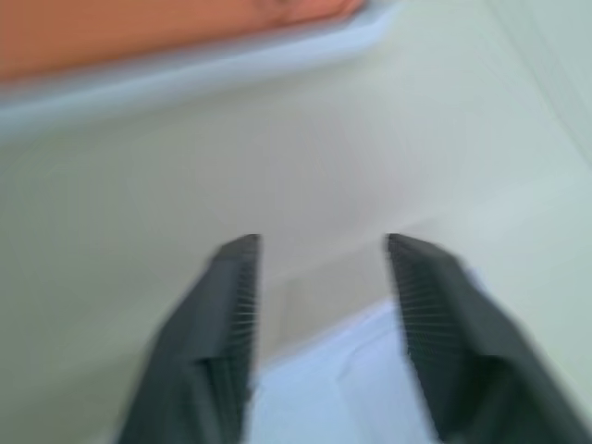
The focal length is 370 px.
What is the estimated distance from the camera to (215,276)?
0.072 m

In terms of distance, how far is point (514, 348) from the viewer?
6.0cm

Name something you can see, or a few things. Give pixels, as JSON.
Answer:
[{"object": "white box", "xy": [185, 88]}, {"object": "lid", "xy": [343, 397]}]

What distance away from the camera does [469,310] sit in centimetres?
6.4

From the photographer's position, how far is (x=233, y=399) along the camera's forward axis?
0.213 feet

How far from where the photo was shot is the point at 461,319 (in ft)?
0.208

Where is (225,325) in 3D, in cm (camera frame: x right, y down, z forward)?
(-1.1, 1.8, 6.2)

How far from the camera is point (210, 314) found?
0.211ft

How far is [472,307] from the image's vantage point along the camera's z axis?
65 millimetres

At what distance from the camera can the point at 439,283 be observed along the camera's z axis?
0.070 meters

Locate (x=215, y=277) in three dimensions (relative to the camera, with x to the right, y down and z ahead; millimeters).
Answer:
(-15, 11, 72)
